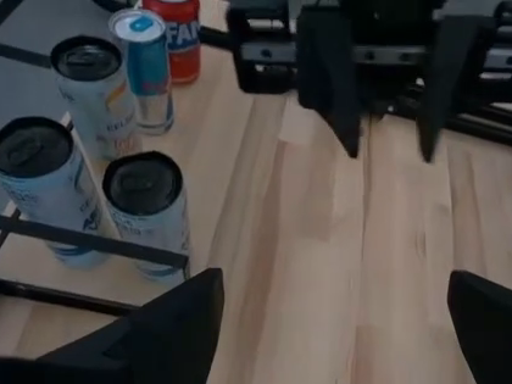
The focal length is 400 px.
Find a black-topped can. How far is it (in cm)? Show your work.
Location: (87, 61)
Edge pixels: (69, 105), (129, 87)
Apparent span = sqrt((129 - 69)^2 + (105 - 87)^2) = 63 px
Actual span ≈ 5.2 cm
Distance from the camera = focal length * actual span / apparent span = 400 * 5.2 / 63 = 33.0 cm
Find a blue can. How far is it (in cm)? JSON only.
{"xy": [135, 24], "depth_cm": 38.3}
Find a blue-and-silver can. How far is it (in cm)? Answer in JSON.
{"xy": [33, 157], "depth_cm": 26.8}
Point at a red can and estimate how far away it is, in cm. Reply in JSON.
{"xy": [184, 32], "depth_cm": 47.2}
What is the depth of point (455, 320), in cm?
10.6
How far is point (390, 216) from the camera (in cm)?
56.3
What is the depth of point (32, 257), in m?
0.380
